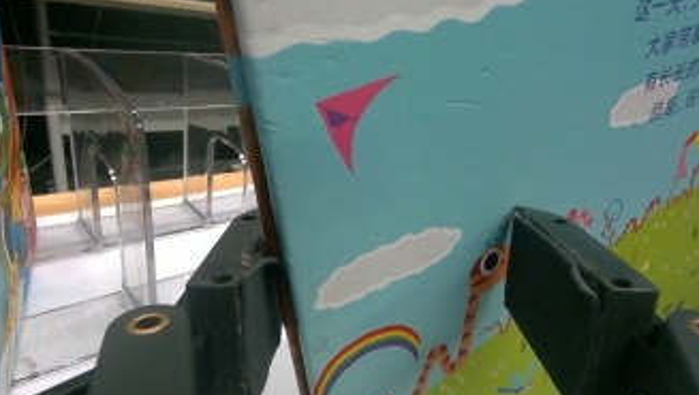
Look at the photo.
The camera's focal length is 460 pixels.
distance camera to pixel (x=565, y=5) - 8.5 centimetres.
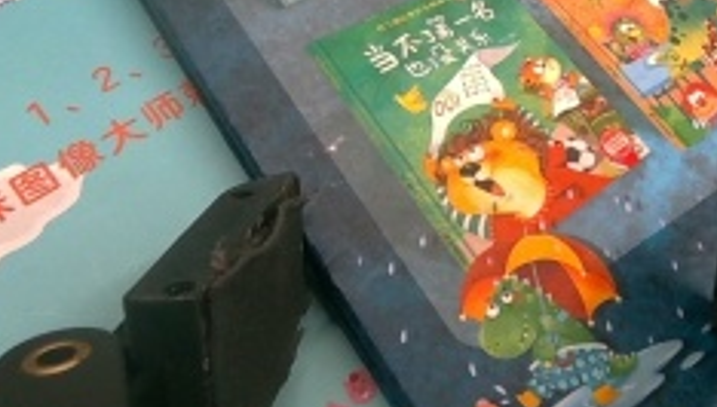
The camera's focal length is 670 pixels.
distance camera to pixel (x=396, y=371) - 8.8 centimetres.
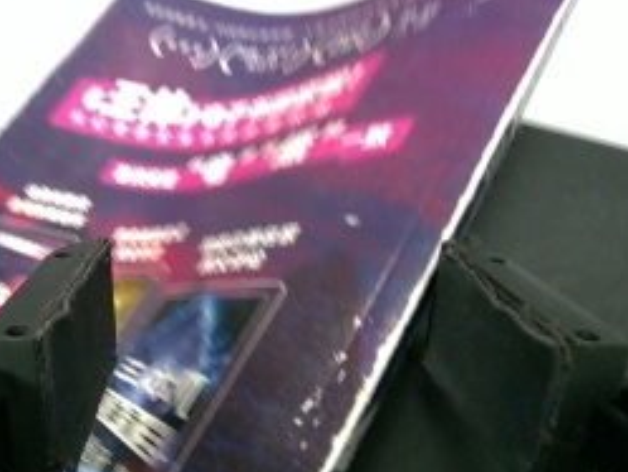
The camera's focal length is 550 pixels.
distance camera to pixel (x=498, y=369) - 8.3 centimetres.
